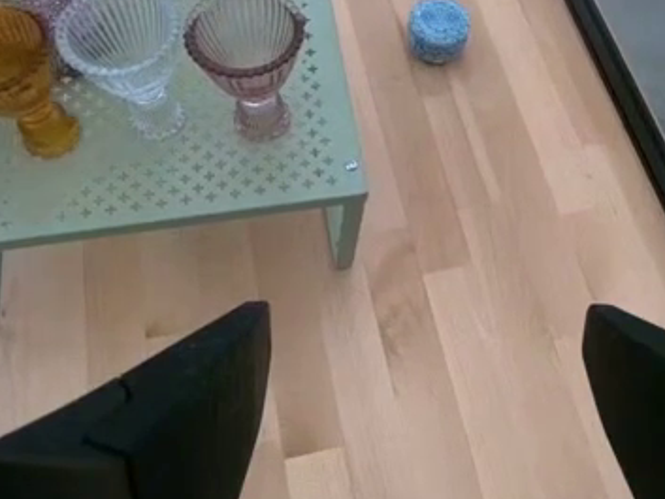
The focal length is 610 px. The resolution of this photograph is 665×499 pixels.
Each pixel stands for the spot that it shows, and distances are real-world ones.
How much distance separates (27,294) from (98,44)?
0.257 metres

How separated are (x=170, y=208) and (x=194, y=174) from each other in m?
0.029

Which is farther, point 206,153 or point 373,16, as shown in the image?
point 373,16

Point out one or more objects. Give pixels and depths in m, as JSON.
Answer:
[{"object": "pale green perforated board", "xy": [153, 172], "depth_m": 0.415}]

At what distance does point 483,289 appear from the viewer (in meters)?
0.521

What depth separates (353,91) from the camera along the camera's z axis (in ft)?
1.990

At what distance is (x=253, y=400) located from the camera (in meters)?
0.098

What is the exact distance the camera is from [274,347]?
1.651 ft

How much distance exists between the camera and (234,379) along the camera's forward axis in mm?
87

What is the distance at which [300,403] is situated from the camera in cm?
48.4

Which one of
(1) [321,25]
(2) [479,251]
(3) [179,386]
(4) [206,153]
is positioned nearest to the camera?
(3) [179,386]

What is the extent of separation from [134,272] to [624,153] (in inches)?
18.44

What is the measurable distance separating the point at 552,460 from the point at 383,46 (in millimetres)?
427

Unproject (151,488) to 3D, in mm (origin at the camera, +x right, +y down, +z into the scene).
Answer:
(-18, 25, 65)

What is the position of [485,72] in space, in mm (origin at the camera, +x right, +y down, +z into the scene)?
(158, -183, 614)

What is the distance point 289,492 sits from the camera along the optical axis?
18.04 inches

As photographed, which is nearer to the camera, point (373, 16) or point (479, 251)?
point (479, 251)

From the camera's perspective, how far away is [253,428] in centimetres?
9.8
